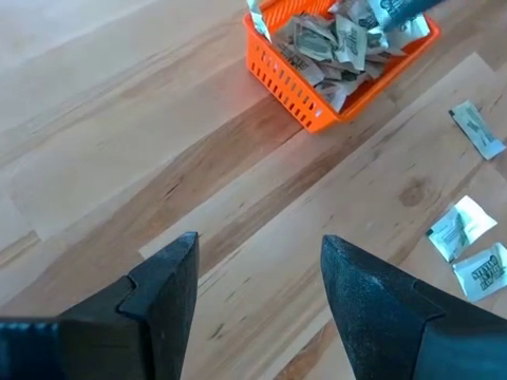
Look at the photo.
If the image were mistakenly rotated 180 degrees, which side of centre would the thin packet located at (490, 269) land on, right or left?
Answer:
Left.
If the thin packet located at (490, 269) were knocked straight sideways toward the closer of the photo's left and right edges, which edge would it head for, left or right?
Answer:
Right.
